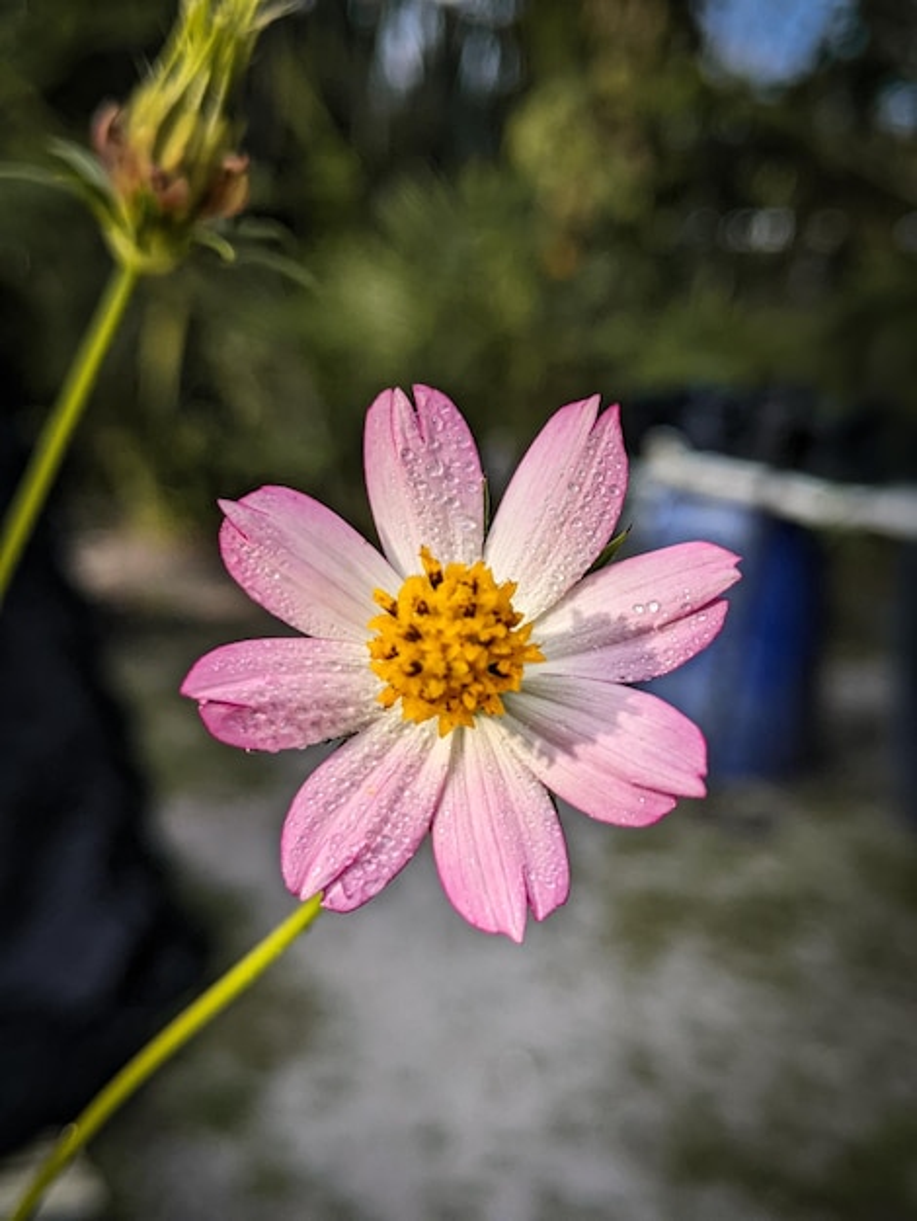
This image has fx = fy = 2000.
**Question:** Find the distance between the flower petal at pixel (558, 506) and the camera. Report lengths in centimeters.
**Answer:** Around 23.3 cm.

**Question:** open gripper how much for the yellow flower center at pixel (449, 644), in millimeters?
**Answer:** Around 20 mm.

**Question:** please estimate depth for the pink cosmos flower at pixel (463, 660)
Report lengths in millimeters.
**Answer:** Around 241 mm.

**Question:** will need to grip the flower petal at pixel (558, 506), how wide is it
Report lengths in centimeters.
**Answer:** Around 1.3 cm.

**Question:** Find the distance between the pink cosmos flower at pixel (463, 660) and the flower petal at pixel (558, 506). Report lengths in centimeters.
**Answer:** Around 2.3 cm.

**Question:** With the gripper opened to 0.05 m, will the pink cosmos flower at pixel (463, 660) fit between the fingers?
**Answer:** Nope.

